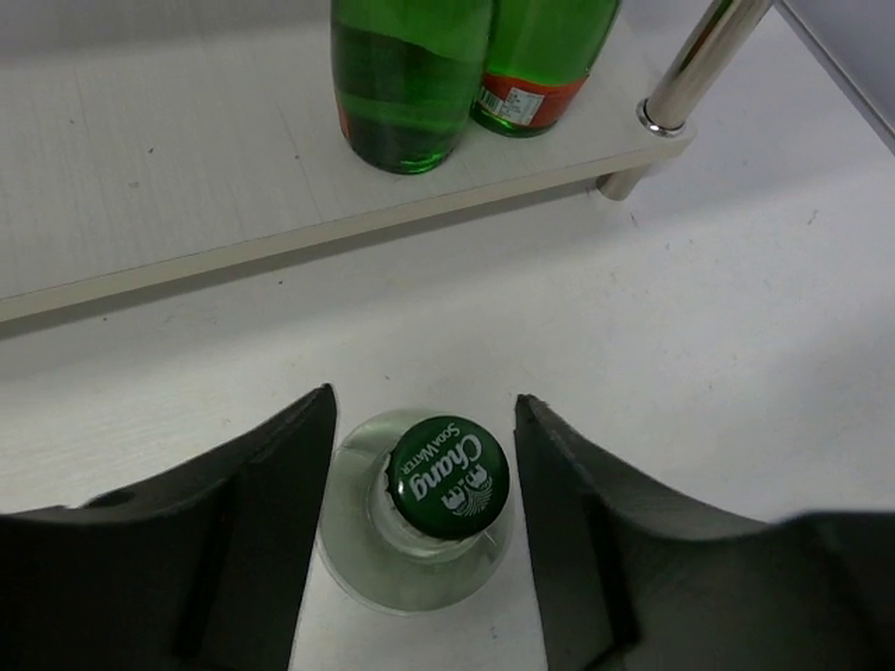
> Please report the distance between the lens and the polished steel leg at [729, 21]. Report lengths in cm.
Around 25.9 centimetres.
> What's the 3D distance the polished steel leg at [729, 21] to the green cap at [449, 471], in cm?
Around 26.7 centimetres.
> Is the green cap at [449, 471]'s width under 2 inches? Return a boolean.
True
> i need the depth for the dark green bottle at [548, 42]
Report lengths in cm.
Around 24.1 centimetres.
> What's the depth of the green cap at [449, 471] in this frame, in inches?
Around 4.6 inches.
